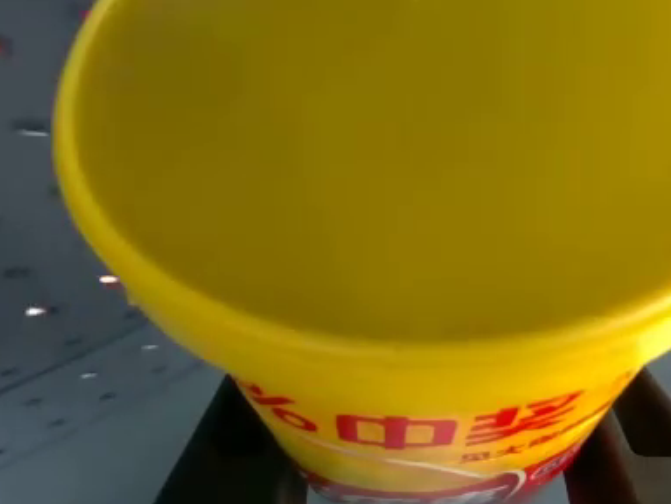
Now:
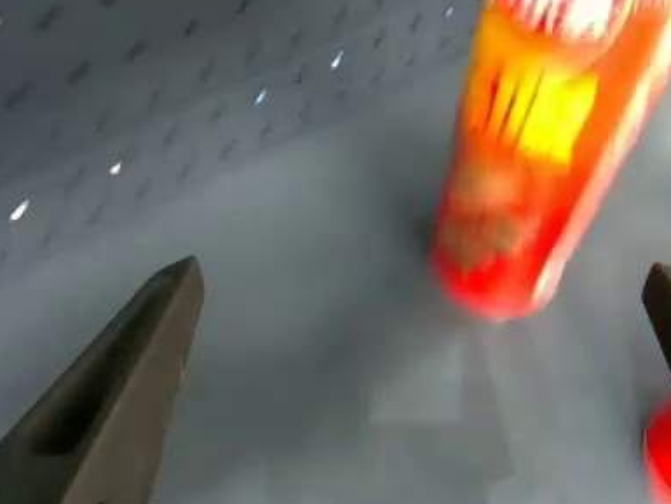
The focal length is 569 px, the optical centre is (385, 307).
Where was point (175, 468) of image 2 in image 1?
out of view
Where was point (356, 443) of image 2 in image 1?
out of view
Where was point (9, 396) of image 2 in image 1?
out of view
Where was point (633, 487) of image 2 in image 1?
out of view
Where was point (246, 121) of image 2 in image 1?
[159, 353]
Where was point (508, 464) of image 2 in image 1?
out of view
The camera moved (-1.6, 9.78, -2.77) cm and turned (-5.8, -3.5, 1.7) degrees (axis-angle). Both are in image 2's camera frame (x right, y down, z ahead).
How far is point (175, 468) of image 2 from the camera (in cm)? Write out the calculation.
Same point in image 1: out of view, so can't triangulate
Depth by eye ≈ 23.3 cm
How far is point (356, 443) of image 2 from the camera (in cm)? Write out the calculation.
Same point in image 1: out of view, so can't triangulate
Depth by eye ≈ 23.8 cm
